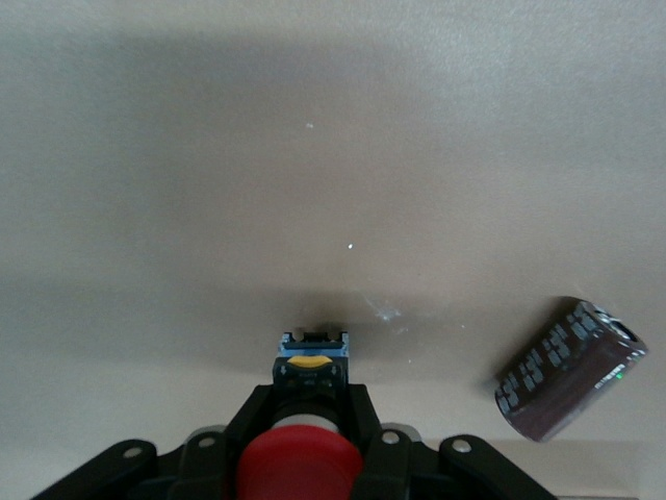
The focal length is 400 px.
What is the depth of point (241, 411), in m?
0.131
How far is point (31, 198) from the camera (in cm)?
16.7
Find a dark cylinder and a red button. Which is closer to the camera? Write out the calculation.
Dark cylinder: at (569, 368), depth ≈ 16.6 cm
Red button: at (296, 467), depth ≈ 10.7 cm
Depths: 10.7 < 16.6
Closer: red button
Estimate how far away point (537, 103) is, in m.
0.144
